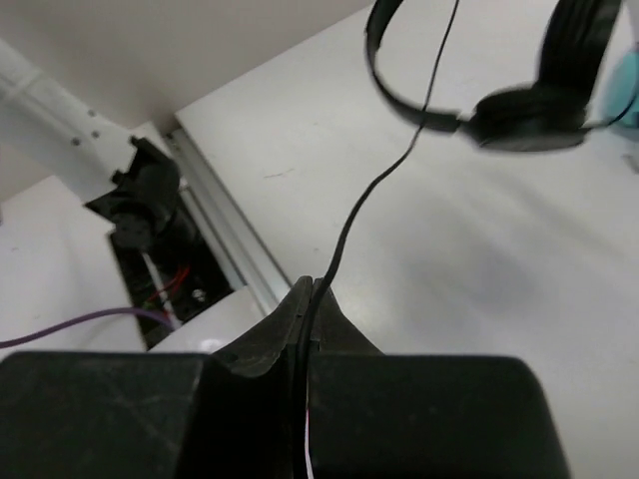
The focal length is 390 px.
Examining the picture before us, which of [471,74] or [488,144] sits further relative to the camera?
[471,74]

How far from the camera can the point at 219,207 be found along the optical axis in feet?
1.731

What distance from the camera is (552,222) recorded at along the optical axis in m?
0.410

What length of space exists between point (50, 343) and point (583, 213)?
0.612m

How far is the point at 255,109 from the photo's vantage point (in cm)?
62.4

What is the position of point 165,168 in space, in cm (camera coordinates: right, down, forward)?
(-16.4, -6.9, 39.2)

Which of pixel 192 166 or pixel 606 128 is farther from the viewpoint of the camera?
pixel 192 166

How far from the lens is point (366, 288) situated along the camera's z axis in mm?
411

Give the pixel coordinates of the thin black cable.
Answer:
(344, 235)

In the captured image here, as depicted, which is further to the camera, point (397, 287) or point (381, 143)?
point (381, 143)

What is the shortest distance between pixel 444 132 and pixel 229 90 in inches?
19.90

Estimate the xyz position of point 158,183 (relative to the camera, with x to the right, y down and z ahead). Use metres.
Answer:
(-0.166, -0.052, 0.380)

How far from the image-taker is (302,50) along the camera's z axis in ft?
2.286

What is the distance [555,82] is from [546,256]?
0.205 m

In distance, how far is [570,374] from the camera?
0.328 meters

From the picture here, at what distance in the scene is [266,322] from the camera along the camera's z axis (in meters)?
0.098

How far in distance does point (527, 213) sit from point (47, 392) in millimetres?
459

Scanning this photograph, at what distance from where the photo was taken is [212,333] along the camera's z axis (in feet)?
1.342
